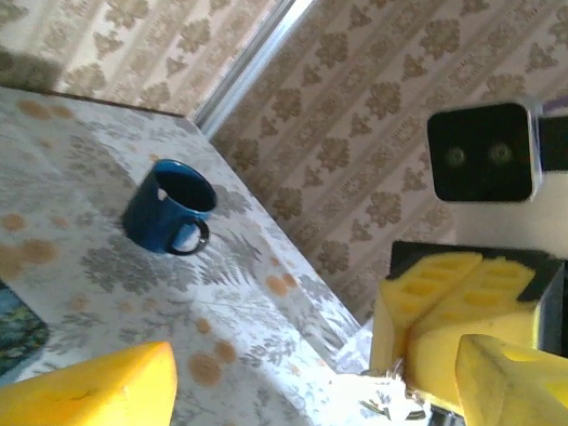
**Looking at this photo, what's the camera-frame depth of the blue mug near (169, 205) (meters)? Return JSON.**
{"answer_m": 0.478}

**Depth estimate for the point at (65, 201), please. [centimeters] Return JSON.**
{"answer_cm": 49.1}

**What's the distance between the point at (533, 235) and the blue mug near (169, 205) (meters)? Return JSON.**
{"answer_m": 0.387}

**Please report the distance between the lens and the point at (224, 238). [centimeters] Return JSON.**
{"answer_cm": 64.9}

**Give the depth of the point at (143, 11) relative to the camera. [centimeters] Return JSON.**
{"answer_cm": 62.9}

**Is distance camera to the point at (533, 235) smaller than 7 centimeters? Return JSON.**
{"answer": false}

